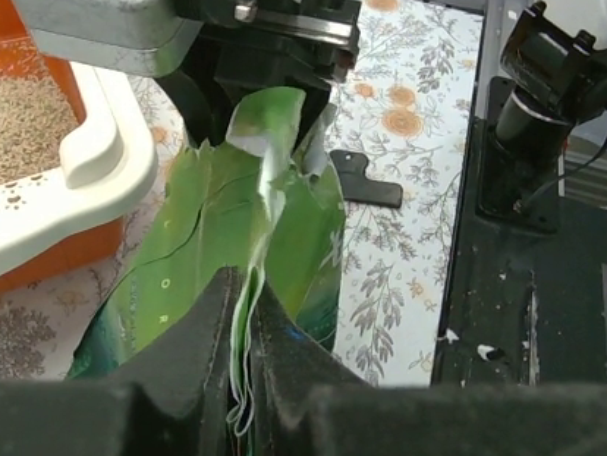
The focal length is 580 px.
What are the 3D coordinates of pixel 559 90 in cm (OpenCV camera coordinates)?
(19.8, -10.8, 46.4)

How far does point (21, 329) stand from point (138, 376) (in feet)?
1.21

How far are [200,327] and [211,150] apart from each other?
131 mm

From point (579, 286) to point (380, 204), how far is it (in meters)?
0.17

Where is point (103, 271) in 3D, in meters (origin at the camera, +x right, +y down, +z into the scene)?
(-0.155, 0.034, 0.434)

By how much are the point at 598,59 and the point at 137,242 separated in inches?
14.90

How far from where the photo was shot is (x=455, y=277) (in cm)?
47.6

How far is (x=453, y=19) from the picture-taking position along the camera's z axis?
707 mm

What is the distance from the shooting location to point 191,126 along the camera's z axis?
0.23 meters

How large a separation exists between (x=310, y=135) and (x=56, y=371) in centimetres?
25.8

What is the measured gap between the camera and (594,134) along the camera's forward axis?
1.994 ft

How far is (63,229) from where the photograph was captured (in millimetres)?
330

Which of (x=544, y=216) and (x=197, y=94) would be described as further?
(x=544, y=216)

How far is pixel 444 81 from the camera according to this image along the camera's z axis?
63.0 centimetres

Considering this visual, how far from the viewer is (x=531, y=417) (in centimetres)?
3.4

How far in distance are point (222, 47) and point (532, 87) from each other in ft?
1.23

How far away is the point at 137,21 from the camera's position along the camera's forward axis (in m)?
0.12

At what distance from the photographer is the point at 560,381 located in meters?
0.43

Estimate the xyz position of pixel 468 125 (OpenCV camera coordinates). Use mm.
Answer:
(164, -103, 593)

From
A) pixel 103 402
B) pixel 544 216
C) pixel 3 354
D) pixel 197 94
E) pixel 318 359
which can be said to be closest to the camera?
pixel 103 402

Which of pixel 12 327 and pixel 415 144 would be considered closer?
pixel 12 327

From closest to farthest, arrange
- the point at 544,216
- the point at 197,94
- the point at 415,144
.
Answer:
the point at 197,94, the point at 544,216, the point at 415,144
